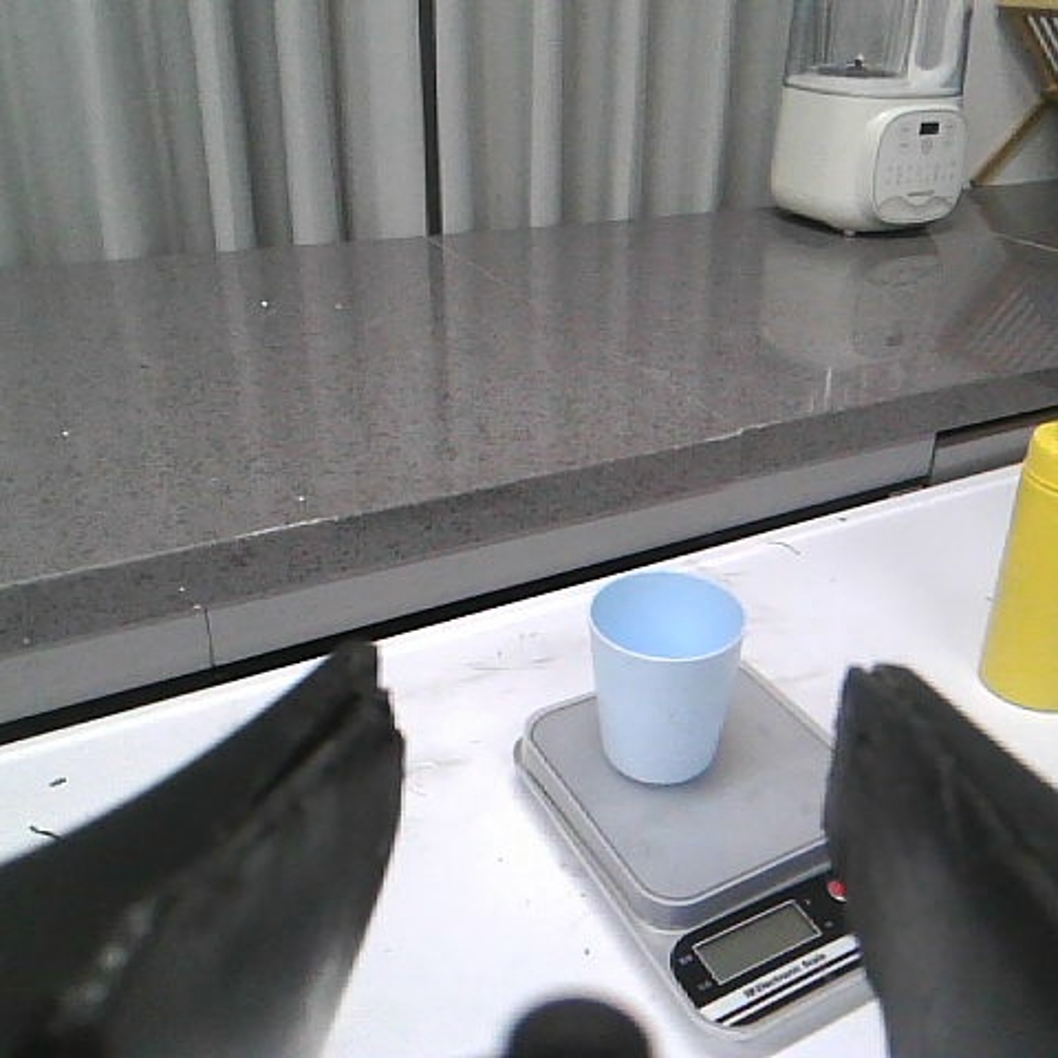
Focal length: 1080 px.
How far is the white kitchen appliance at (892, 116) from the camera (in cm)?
130.1
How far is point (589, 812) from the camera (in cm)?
51.2
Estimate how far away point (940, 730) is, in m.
0.10
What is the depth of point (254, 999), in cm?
8.1
